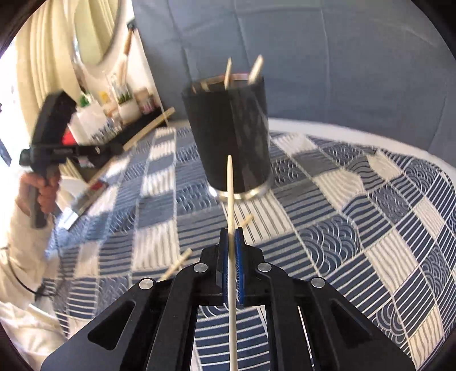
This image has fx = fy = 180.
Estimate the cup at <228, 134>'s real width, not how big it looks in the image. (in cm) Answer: About 10 centimetres
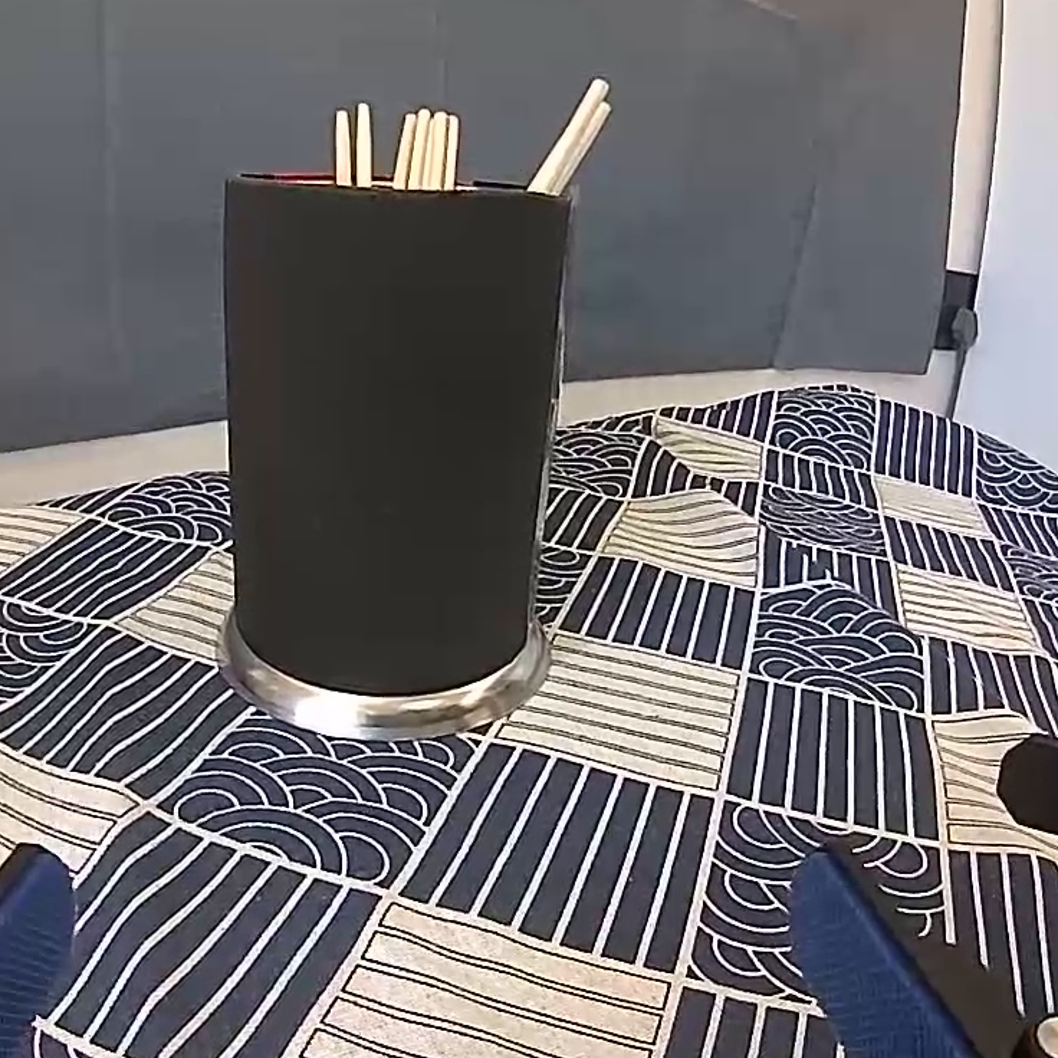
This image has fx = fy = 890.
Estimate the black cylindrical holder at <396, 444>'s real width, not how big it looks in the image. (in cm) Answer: About 9 centimetres
